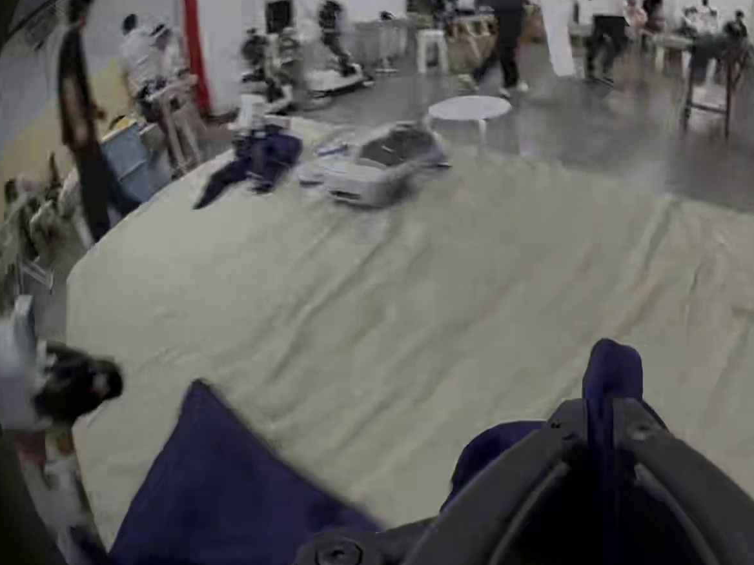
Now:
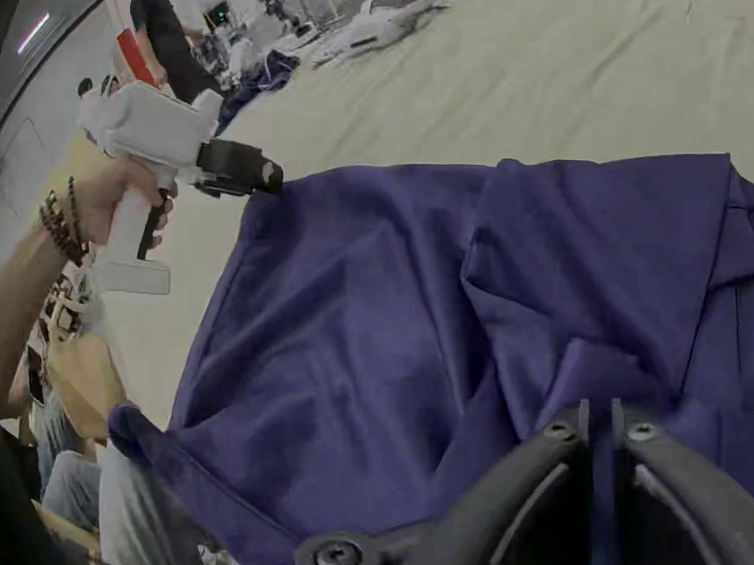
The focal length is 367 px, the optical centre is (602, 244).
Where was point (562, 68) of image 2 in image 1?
[512, 381]
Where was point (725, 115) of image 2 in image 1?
hidden
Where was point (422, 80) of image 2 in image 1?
[375, 313]
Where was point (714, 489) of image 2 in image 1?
on the gripper
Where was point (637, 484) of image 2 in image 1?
on the gripper
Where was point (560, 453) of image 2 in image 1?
on the gripper
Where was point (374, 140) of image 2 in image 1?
[309, 393]
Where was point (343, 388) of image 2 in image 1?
out of view
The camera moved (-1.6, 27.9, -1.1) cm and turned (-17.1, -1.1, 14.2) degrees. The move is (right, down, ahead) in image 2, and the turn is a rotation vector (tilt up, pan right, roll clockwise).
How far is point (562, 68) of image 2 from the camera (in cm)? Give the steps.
In image 1: (512, 381)
Lens distortion: too large to triangulate
Depth ≈ 43.7 cm
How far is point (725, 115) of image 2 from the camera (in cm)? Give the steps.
In image 1: hidden, so can't triangulate
Depth ≈ 35.2 cm
